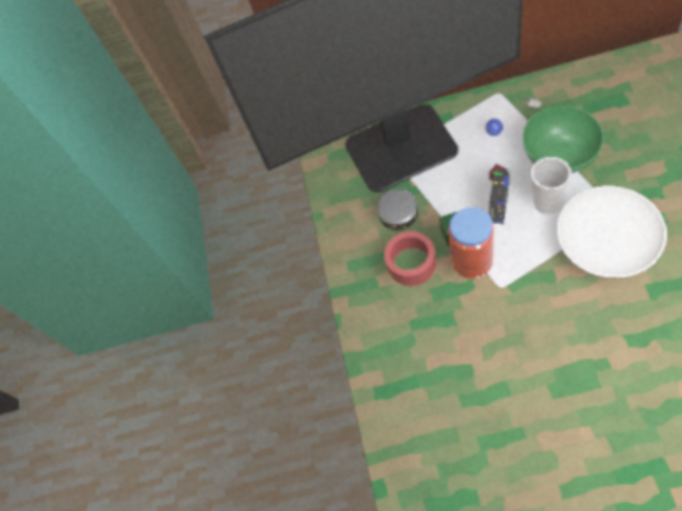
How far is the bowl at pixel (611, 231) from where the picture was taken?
4.4 ft
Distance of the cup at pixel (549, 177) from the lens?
4.5 ft
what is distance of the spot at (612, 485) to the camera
3.7 ft
